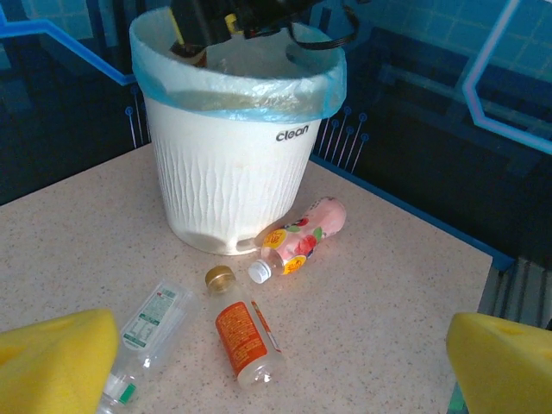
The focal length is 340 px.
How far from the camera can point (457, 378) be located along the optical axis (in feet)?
0.292

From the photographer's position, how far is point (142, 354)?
0.357m

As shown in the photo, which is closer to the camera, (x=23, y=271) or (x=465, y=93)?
(x=23, y=271)

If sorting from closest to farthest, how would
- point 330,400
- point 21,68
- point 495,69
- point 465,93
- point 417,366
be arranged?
point 330,400 < point 417,366 < point 21,68 < point 495,69 < point 465,93

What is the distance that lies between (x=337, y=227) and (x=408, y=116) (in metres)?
0.267

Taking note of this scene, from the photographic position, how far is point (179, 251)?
53.3 centimetres

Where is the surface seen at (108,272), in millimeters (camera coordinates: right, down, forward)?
(-244, 96, 486)

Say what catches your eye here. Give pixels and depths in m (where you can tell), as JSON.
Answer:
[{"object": "orange-labelled bottle", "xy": [246, 341], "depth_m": 0.379}, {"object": "clear bottle", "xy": [147, 329]}, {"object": "pink bottle", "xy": [306, 237], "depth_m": 0.511}, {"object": "gold cap", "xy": [219, 278], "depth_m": 0.456}]

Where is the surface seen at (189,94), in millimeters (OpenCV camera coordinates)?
(-88, -114, 341)

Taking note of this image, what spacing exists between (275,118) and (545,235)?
1.839 ft

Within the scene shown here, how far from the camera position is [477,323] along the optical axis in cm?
8.1

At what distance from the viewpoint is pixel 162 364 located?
0.403 metres

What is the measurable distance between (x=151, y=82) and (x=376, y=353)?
43.7 centimetres

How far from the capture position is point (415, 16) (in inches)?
21.89

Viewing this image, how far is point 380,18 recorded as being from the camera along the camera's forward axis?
0.588 metres

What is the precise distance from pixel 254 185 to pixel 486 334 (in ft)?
1.243

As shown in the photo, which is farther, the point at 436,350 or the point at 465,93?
the point at 465,93

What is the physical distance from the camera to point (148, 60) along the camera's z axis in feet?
1.129
